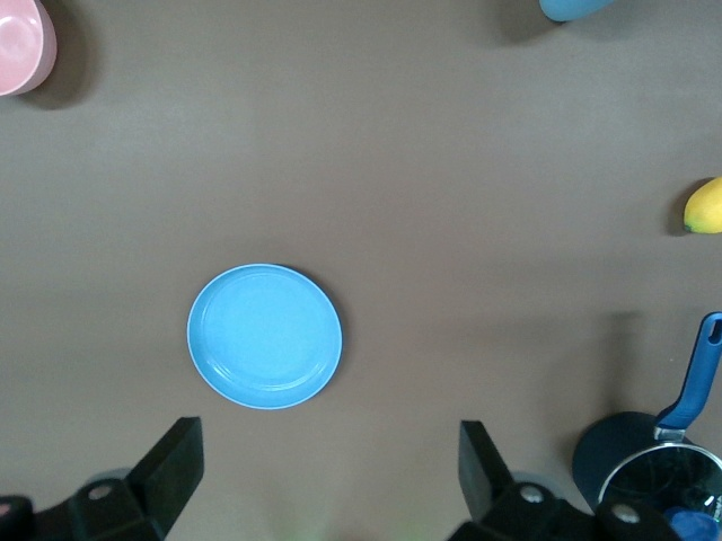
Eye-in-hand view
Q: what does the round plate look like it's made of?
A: It looks like plastic.
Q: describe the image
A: A top-down view of a plain grey-brown surface with a blue plate, a dark pot with a blue handle, a yellow lemon-like item, a pink bowl or cup and part of another blue item, with black gripper fingers at the bottom.
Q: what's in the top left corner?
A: a pink bowl or cup
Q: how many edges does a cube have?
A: A cube has 12 edges.
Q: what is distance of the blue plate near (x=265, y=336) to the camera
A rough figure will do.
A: 58 centimetres or so.
